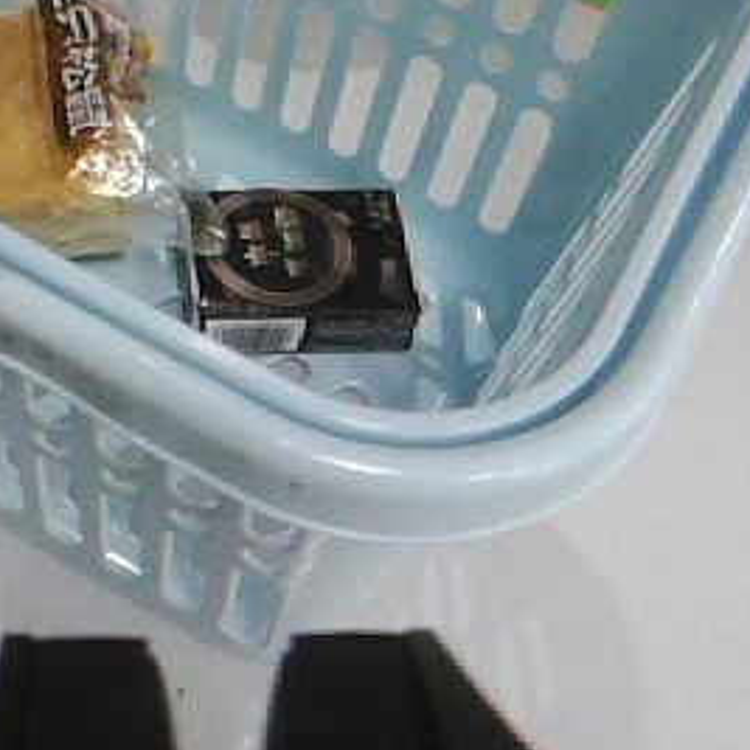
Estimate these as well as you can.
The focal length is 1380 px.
### In this image, is the small dark packet at <307, 276> narrower than 7 inches? Reply YES or NO.
YES

### How far is the small dark packet at <307, 276> from where the picture was taken? Tell me briefly.
Looks like 17.1 inches.

